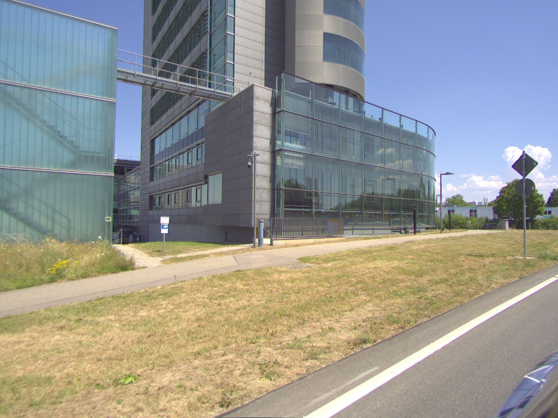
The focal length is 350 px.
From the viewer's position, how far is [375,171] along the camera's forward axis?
26.8 metres

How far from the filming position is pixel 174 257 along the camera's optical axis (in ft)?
44.3

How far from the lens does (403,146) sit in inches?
1100

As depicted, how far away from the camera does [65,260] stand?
11.6 metres

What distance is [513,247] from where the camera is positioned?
1505cm

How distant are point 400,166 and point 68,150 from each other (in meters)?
23.3

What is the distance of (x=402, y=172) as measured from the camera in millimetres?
28029

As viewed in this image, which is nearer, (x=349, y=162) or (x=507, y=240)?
(x=507, y=240)

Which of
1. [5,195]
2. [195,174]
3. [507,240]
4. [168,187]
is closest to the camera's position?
[5,195]

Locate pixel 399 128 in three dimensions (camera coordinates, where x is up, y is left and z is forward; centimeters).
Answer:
(622, -955, 2810)

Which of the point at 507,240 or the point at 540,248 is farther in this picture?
the point at 507,240

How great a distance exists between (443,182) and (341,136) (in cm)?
1015

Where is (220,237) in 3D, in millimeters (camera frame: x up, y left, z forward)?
(-2032, 4310, 25247)

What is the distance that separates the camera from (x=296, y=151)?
67.4 ft

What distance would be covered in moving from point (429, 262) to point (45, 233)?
1509cm

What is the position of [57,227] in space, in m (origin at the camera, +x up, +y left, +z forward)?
(-0.81, 9.75, 14.64)

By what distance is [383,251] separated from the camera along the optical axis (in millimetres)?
13771

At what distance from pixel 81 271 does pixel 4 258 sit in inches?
130

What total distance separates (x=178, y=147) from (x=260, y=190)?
1833cm

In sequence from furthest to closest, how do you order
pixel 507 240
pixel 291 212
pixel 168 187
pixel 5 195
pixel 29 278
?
1. pixel 168 187
2. pixel 291 212
3. pixel 507 240
4. pixel 5 195
5. pixel 29 278

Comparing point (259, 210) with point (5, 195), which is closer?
point (5, 195)

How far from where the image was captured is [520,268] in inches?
359

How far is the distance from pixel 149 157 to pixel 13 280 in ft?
118
